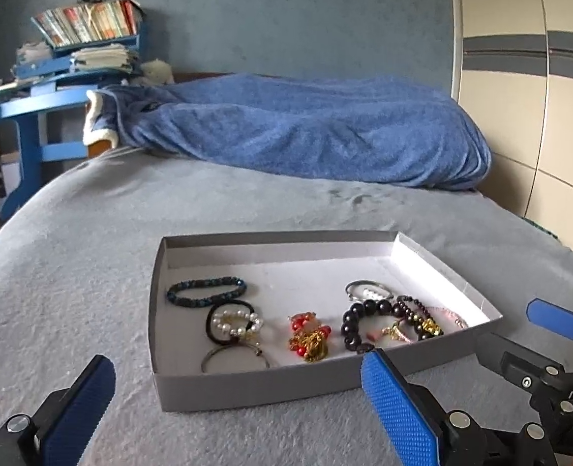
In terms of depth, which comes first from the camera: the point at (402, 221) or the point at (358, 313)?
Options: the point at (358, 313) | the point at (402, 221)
the point at (358, 313)
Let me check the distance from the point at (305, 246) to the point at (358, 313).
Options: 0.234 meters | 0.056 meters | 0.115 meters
0.115 meters
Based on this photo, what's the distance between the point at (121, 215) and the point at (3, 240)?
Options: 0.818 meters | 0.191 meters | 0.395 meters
0.191 meters
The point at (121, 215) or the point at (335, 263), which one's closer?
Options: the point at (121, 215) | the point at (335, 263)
the point at (335, 263)
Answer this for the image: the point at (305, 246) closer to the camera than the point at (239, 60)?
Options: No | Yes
Yes
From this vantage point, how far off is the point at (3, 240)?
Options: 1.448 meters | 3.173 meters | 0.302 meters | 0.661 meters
0.302 meters
